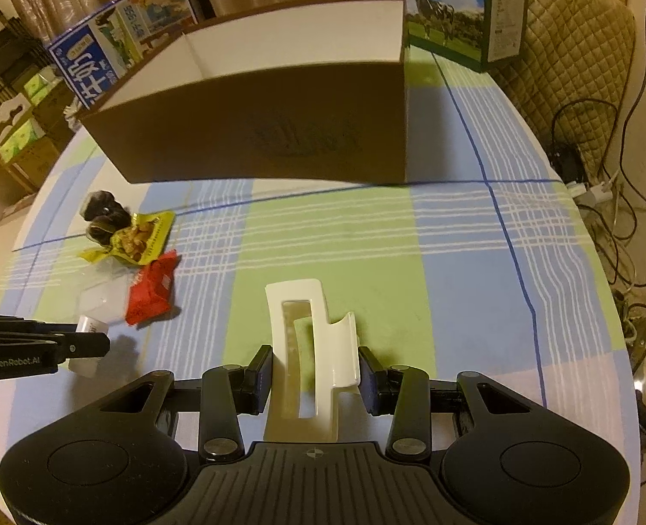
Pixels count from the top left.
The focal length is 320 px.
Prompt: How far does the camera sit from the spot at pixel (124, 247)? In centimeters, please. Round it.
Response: 28 centimeters

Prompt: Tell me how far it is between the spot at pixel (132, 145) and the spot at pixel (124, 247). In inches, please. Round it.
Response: 4 inches

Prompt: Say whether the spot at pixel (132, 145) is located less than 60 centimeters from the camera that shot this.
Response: yes

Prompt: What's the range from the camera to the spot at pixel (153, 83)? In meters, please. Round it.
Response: 0.35 meters

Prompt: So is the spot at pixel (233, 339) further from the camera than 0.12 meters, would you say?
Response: yes

